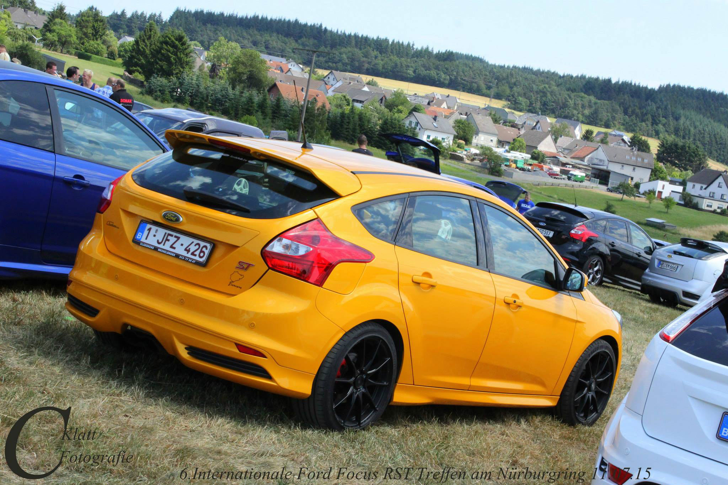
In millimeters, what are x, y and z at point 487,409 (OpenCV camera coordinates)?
(950, 1280, 5141)

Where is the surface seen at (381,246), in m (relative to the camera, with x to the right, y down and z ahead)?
(0.10, 0.02, 3.73)

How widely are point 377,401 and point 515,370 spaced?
1.20 metres

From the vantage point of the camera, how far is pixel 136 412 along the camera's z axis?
352 centimetres

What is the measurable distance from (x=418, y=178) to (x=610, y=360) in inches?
91.8

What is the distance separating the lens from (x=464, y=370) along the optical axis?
168 inches

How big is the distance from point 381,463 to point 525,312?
154 cm

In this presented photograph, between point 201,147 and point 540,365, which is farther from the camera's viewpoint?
point 540,365

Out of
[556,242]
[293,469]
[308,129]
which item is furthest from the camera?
[308,129]

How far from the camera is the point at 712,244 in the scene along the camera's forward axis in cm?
1420

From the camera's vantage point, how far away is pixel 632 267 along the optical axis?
48.1 ft

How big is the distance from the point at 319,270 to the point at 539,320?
1.88 meters

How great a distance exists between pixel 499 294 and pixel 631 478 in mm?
1488

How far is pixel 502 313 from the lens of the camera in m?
4.33

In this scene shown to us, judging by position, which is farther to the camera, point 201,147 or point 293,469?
point 201,147

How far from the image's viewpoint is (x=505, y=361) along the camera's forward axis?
177 inches

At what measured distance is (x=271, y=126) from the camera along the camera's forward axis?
60.8 metres

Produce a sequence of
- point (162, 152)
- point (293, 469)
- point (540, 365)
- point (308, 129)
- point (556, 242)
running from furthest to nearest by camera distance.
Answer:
1. point (308, 129)
2. point (556, 242)
3. point (162, 152)
4. point (540, 365)
5. point (293, 469)

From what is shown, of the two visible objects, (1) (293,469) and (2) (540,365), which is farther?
(2) (540,365)

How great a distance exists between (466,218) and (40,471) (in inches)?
109

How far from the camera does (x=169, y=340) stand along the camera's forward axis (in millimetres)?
3500

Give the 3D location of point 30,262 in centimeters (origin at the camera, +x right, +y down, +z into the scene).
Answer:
(-247, 15, 496)

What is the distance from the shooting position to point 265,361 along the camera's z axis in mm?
3361
